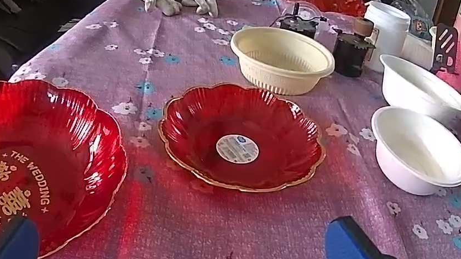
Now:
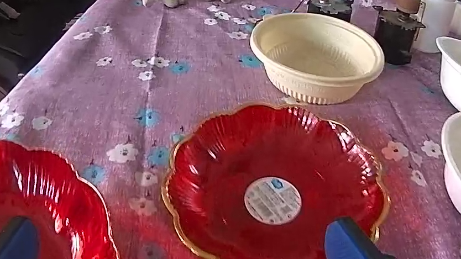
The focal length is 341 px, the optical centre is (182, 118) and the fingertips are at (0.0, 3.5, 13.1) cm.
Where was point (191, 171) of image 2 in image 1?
[178, 119]
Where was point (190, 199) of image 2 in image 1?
[176, 137]
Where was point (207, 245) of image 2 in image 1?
[188, 164]
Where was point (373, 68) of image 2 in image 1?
[325, 69]
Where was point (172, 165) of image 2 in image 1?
[163, 115]
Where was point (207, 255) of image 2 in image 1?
[188, 167]
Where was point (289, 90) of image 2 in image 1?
[257, 81]
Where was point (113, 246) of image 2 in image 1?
[123, 153]
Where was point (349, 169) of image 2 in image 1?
[297, 134]
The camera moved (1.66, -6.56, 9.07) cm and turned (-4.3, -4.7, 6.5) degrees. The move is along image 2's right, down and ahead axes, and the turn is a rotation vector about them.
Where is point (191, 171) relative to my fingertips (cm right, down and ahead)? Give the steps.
In image 1: (178, 119)
Lens distortion: small
Without the rotation = (178, 119) rotated by (4.3, 4.7, -6.5) degrees = (205, 92)
Parallax in y = 92 - 171 = -79 px
Pixels from centre = 92 - 118 = -26 px
Depth = (focal length * move down - pixels from centre * move ahead) / parallax = (341 * (-6.56) - (-26) * 9.07) / (-79) = (-2236.96 - (-235.82)) / (-79) = -2001.14 / (-79) = 25.3 cm
Right of the camera = (x - centre x) * depth / focal length = (191 - 182) * 25.3 / 341 = 0.7 cm
Down from the camera = (y - centre y) * depth / focal length = (171 - 118) * 25.3 / 341 = 3.9 cm
From the fingertips = (right, down, depth) - fingertips = (0.7, 3.9, 25.3) - (0.0, 3.5, 13.1) = (0.7, 0.4, 12.2) cm
Would the fingertips close on that exact spot? no
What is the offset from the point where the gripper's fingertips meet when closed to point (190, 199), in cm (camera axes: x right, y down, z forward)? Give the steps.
In image 1: (176, 137)
Lens distortion: small
Without the rotation = (176, 137) rotated by (4.3, 4.7, -6.5) degrees = (205, 110)
Parallax in y = 110 - 199 = -89 px
Pixels from centre = 110 - 118 = -8 px
Depth = (focal length * move down - pixels from centre * move ahead) / parallax = (341 * (-6.56) - (-8) * 9.07) / (-89) = (-2236.96 - (-72.56)) / (-89) = -2164.4 / (-89) = 24.3 cm
Right of the camera = (x - centre x) * depth / focal length = (190 - 182) * 24.3 / 341 = 0.6 cm
Down from the camera = (y - centre y) * depth / focal length = (199 - 118) * 24.3 / 341 = 5.8 cm
From the fingertips = (right, down, depth) - fingertips = (0.6, 5.8, 24.3) - (0.0, 3.5, 13.1) = (0.6, 2.3, 11.2) cm
Would the fingertips close on that exact spot? no
